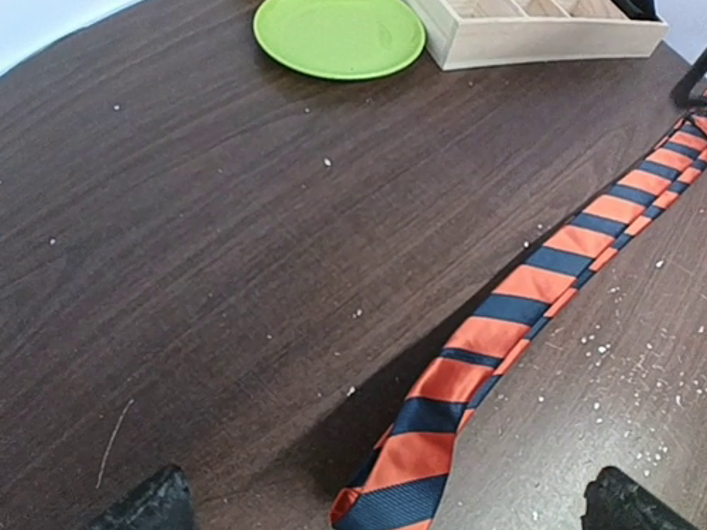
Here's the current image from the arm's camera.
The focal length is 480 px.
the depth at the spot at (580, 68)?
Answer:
approximately 0.429 m
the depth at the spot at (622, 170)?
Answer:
approximately 0.369 m
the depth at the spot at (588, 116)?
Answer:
approximately 0.394 m
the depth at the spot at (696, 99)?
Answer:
approximately 0.259 m
